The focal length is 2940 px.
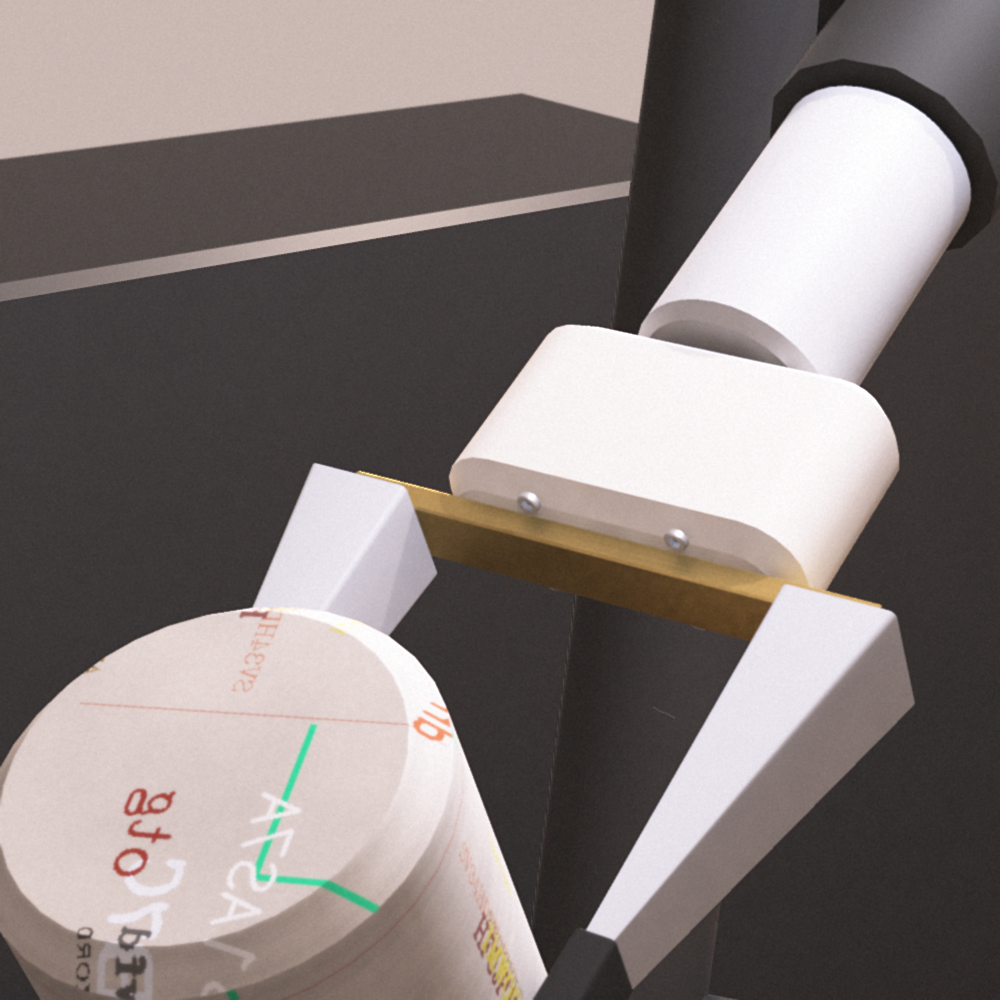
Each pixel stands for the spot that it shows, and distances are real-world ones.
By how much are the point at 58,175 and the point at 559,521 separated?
5.50 meters

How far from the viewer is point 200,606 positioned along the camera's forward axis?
117.4 centimetres

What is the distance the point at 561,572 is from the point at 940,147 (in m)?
0.13

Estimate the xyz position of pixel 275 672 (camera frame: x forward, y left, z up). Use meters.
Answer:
(0.495, 0.038, -0.029)

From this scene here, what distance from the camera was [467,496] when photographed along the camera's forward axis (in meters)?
0.60

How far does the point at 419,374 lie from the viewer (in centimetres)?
123.0

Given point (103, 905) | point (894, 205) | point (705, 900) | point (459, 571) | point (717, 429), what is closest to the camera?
point (103, 905)

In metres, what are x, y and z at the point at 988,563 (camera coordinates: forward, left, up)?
(1.606, -0.267, -0.035)

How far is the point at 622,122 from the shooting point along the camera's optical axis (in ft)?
22.70

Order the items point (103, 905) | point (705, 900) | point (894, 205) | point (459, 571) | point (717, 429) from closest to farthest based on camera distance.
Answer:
point (103, 905) < point (705, 900) < point (717, 429) < point (894, 205) < point (459, 571)

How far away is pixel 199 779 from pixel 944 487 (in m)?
1.11

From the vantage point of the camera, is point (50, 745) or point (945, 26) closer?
point (50, 745)

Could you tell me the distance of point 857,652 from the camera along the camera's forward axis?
54.2 centimetres

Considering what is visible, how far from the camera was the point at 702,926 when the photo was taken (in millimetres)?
874

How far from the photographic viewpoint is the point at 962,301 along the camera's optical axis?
1515mm

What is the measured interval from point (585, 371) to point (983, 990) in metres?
1.20

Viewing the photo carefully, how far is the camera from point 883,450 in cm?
58.9

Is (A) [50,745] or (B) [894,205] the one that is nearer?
(A) [50,745]

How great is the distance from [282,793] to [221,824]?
0.036 feet

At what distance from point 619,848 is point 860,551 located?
670 millimetres

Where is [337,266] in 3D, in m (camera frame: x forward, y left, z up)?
(1.177, 0.065, 0.094)

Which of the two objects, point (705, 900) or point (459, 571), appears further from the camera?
point (459, 571)

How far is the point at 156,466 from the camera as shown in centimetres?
113.6
